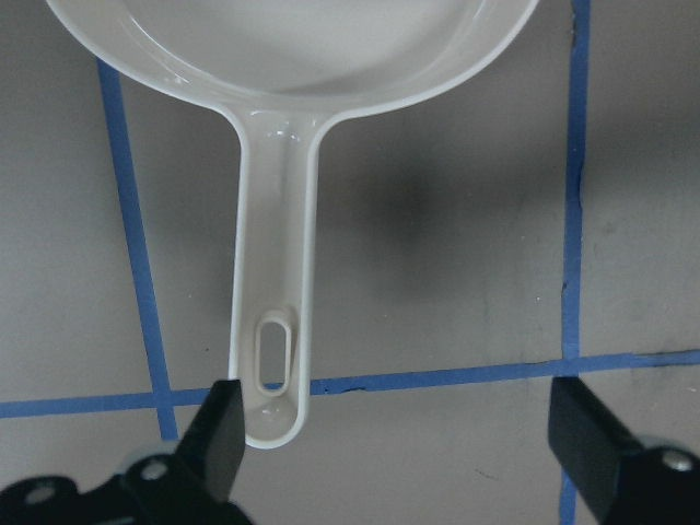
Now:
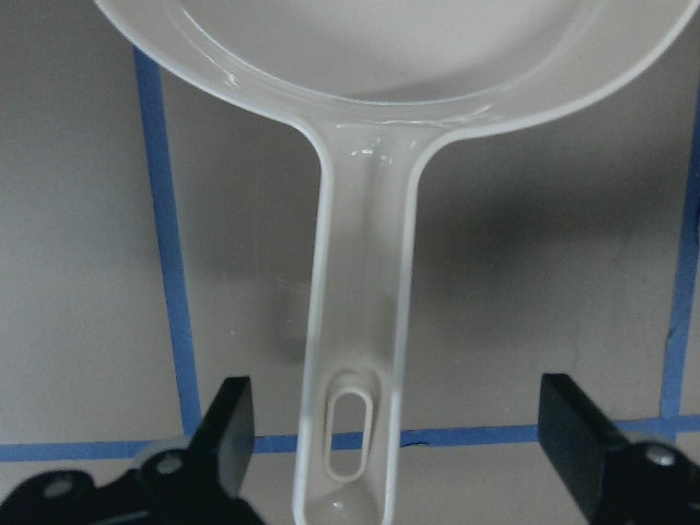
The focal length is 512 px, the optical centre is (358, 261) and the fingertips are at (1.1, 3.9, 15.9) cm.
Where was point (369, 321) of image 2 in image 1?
[286, 265]
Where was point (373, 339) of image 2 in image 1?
[291, 282]
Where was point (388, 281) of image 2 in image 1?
[298, 237]
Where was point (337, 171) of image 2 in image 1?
[254, 149]
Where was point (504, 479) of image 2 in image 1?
[433, 418]
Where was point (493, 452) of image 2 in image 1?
[422, 394]
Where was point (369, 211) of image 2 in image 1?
[282, 181]
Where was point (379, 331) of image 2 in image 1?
[295, 276]
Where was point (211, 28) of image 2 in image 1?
[160, 38]
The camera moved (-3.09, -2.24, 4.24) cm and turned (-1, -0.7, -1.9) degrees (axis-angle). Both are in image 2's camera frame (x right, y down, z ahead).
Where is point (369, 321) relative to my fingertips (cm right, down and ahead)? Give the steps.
Match in image 1: (286, 265)
Lens distortion: small
With the camera's turn undone = (286, 265) rotated by (1, 0.7, 1.9) degrees = (292, 254)
Disparity in x = 292 − 369 = -77 px
Pixels from centre = 292 − 358 = -66 px
Depth = (focal length × move right − pixels from centre × move ahead) ÷ disparity = (512 × (-3.09) − (-66) × 4.24) ÷ (-77) = (-1582.08 − (-279.84)) ÷ (-77) = -1302.24 ÷ (-77) = 16.9 cm
Right of the camera = (x − centre x) × depth ÷ focal length = (369 − 358) × 16.9 ÷ 512 = 0.4 cm
Down from the camera = (y − centre y) × depth ÷ focal length = (321 − 261) × 16.9 ÷ 512 = 2.0 cm
From the fingertips = (right, down, depth) − fingertips = (0.4, 2.0, 16.9) − (1.1, 3.9, 15.9) = (-0.7, -1.9, 1.0) cm
Would closing now pinch that exact spot? maybe
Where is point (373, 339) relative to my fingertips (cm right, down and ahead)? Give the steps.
Match in image 1: (291, 282)
Lens distortion: small
With the camera's turn undone = (291, 282) rotated by (1, 0.7, 1.9) degrees = (297, 271)
Disparity in x = 297 − 373 = -76 px
Pixels from centre = 297 − 358 = -61 px
Depth = (focal length × move right − pixels from centre × move ahead) ÷ disparity = (512 × (-3.09) − (-61) × 4.24) ÷ (-76) = (-1582.08 − (-258.64)) ÷ (-76) = -1323.44 ÷ (-76) = 17.4 cm
Right of the camera = (x − centre x) × depth ÷ focal length = (373 − 358) × 17.4 ÷ 512 = 0.5 cm
Down from the camera = (y − centre y) × depth ÷ focal length = (339 − 261) × 17.4 ÷ 512 = 2.7 cm
From the fingertips = (right, down, depth) − fingertips = (0.5, 2.7, 17.4) − (1.1, 3.9, 15.9) = (-0.6, -1.2, 1.5) cm
Would closing now pinch that exact spot? no
